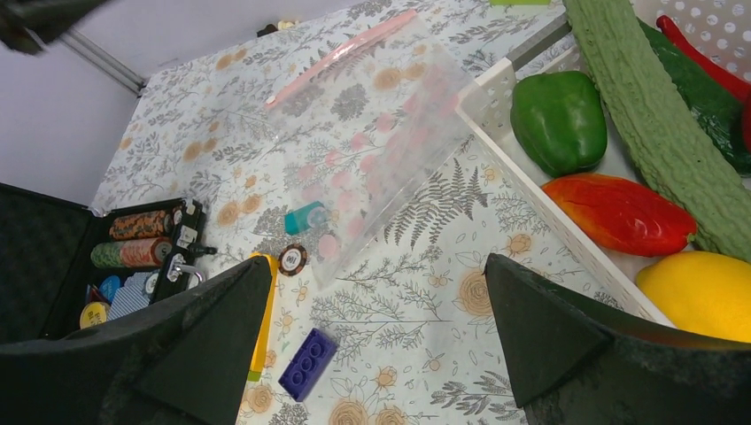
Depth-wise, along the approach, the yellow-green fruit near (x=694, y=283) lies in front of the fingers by 1.4 inches.
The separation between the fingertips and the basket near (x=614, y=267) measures 6.8 inches.
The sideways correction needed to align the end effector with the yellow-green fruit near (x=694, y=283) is 7.6 inches to the right.
